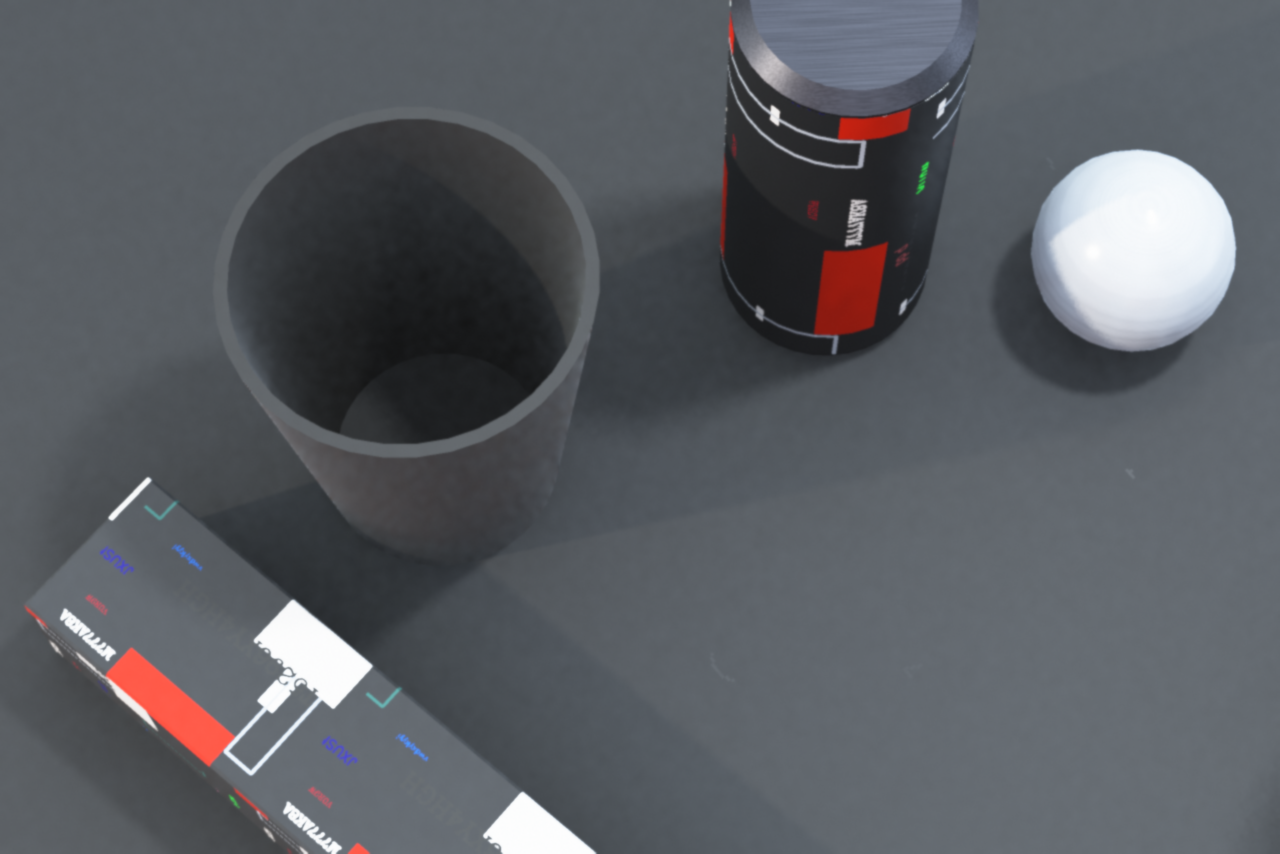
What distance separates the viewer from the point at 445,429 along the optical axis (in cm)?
68.9

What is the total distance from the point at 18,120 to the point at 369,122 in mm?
159

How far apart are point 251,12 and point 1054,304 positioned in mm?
230

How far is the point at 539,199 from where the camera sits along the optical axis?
0.61m

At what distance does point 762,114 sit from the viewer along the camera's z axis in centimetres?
59.6

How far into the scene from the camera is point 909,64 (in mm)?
579

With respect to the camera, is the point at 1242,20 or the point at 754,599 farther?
the point at 1242,20

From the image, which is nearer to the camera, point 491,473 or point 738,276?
point 491,473

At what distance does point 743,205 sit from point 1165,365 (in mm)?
127

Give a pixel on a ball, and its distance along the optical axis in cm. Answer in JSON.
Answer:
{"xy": [1133, 250], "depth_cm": 65.9}

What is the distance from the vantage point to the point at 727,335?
27.67 inches

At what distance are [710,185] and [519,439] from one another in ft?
0.48

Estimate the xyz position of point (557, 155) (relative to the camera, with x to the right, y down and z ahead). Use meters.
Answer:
(-0.022, -0.071, 0.723)

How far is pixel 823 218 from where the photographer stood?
62.5cm

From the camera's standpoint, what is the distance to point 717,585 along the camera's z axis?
0.68 metres

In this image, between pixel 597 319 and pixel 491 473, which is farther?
pixel 597 319

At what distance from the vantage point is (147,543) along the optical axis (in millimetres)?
645

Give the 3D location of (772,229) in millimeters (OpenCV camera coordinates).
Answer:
(31, -46, 641)
